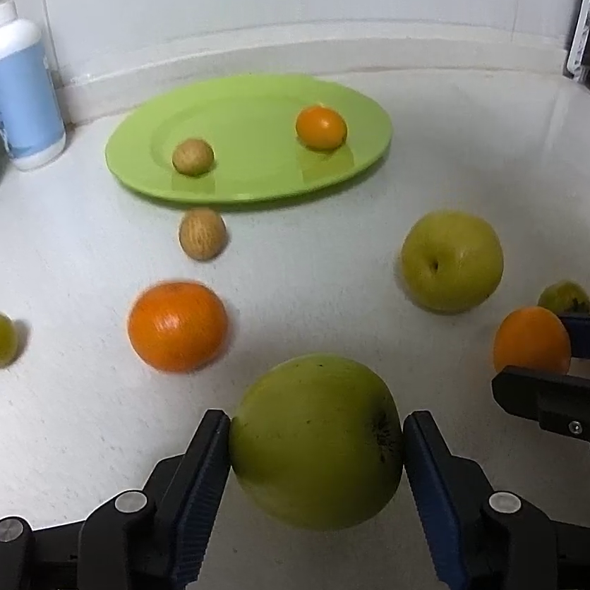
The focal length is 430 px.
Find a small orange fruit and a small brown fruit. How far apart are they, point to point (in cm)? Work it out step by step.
Small orange fruit: pixel (320, 128), depth ≈ 28.7 cm
Small brown fruit: pixel (193, 157), depth ≈ 26.7 cm
Gap in the image plane ≈ 8.9 cm
Depth gap = 28.7 − 26.7 = 2.0 cm
Distance = √(gap in the image plane² + depth gap²) = √(8.9² + 2.0²) = 9.1 cm
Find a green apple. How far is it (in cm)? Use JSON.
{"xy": [316, 438], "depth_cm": 9.5}
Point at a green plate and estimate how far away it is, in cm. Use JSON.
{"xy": [252, 183], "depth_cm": 26.7}
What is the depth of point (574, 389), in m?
0.116
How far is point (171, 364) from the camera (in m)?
0.167
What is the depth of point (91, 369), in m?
0.184
